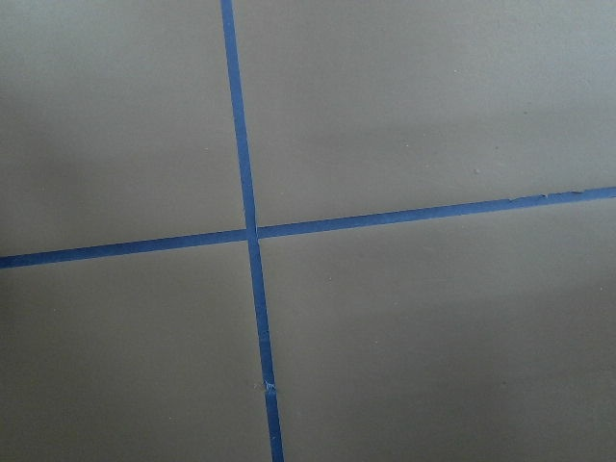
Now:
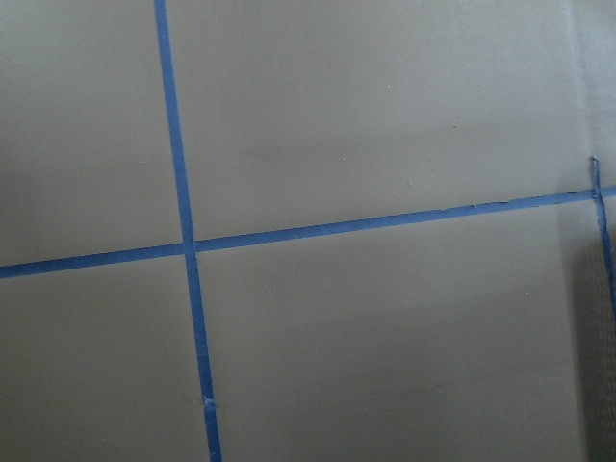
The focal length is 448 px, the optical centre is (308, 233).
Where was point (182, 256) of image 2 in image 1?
[245, 242]
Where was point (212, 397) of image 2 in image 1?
[273, 382]
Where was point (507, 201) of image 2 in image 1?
[581, 191]
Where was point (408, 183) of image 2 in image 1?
[475, 171]
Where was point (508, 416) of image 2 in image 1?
[577, 416]
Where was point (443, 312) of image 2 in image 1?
[509, 305]
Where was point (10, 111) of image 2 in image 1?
[84, 99]
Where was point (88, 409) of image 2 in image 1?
[154, 389]
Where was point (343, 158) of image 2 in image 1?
[407, 145]
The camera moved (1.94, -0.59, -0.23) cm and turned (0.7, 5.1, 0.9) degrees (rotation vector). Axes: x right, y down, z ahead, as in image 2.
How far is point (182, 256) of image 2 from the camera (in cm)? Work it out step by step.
In image 1: (245, 242)
Lens distortion: small
Without the rotation = (245, 242) rotated by (-0.7, -5.1, -0.9) degrees = (204, 249)
Disparity in x = 204 - 182 = 22 px
Pixels from centre = 204 - 308 = -104 px
Depth = (focal length * move right - pixels from centre * move ahead) / disparity = (448 * 1.94 - (-104) * (-0.23)) / 22 = (869.12 - 23.92) / 22 = 845.2 / 22 = 38.4 cm
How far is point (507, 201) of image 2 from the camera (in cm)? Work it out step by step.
In image 1: (581, 191)
Lens distortion: small
Without the rotation = (581, 191) rotated by (-0.7, -5.1, -0.9) degrees = (528, 195)
Disparity in x = 528 - 507 = 21 px
Pixels from centre = 528 - 308 = 220 px
Depth = (focal length * move right - pixels from centre * move ahead) / disparity = (448 * 1.94 - 220 * (-0.23)) / 21 = (869.12 - (-50.6)) / 21 = 919.72 / 21 = 43.8 cm
